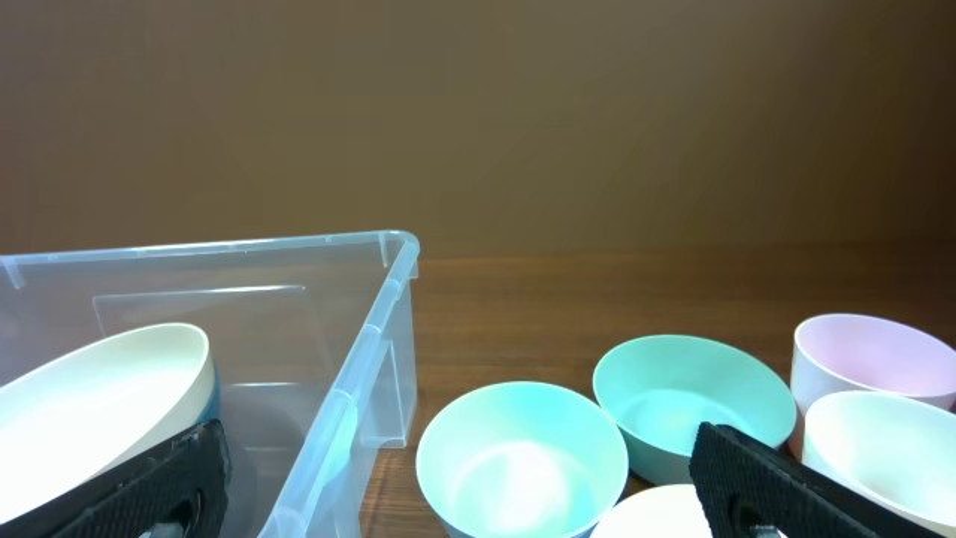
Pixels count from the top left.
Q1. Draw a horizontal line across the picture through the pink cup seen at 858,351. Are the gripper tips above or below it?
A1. The gripper tips appear below the pink cup seen at 858,351 in the picture.

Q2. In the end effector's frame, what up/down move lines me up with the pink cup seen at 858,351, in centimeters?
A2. For the arm to point straight at the pink cup seen at 858,351, its up/down shift in the gripper frame is 10.5 centimeters down.

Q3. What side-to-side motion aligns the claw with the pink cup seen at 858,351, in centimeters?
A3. Roughly 24.4 centimeters to the right.

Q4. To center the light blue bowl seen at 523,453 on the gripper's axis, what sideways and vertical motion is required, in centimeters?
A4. The alignment correction needed for the light blue bowl seen at 523,453 in gripper coordinates is 3.3 centimeters to the right and 17.9 centimeters down.

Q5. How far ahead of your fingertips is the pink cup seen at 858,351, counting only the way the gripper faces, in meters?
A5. About 0.186 meters along the axis.

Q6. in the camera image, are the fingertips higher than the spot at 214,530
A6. Yes.

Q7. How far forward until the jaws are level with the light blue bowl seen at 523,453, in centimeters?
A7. Close to 17.3 centimeters.

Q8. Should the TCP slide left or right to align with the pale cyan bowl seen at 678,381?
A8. It's right for the pale cyan bowl seen at 678,381.

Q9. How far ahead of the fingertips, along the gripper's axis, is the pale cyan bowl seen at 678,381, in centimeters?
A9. Roughly 22.6 centimeters.

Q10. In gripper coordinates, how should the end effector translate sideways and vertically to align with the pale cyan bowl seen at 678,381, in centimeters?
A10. The sideways and vertical offset from the gripper's axis to the pale cyan bowl seen at 678,381 is 15.4 centimeters to the right and 15.9 centimeters down.

